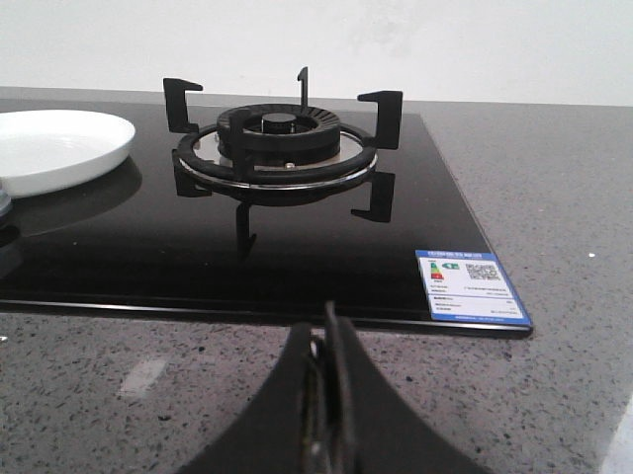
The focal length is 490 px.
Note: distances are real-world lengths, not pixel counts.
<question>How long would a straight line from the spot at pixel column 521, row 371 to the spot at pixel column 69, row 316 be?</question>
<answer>21.2 cm</answer>
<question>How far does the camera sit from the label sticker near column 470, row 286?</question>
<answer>25.8 cm</answer>
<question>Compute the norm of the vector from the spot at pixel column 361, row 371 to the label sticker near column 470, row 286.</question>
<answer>18.6 cm</answer>
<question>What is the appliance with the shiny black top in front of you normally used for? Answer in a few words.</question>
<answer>Cooking food</answer>
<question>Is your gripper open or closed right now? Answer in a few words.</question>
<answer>It looks closed.</answer>
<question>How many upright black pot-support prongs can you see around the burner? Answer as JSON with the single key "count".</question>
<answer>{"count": 4}</answer>
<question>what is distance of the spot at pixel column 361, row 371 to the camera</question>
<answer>8.7 cm</answer>
